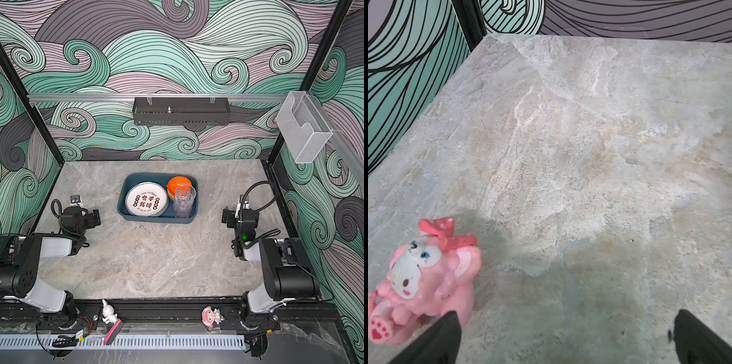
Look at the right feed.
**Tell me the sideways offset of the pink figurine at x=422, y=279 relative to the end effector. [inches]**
left by 3.1 inches

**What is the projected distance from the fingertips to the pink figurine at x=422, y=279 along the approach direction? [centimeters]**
2.9 centimeters

